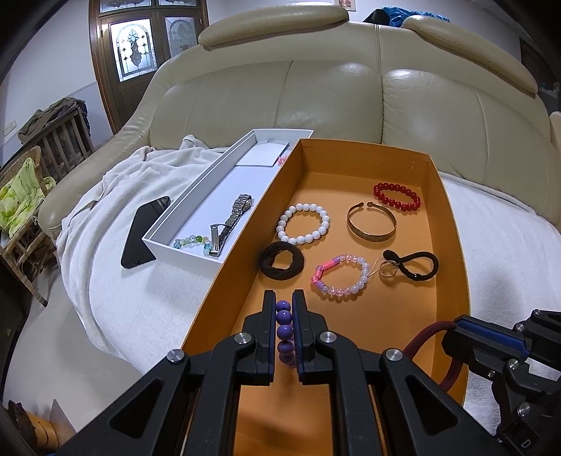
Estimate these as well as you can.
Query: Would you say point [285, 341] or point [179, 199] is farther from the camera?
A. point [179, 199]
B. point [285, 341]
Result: A
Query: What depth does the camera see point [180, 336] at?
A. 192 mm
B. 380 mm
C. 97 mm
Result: A
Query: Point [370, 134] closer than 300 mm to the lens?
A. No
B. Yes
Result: A
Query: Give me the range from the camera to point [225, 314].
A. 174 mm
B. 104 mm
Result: A
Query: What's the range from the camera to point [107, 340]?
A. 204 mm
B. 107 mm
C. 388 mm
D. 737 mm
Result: A
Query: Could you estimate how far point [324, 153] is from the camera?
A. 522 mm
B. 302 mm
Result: B
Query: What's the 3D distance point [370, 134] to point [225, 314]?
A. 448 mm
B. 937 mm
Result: A
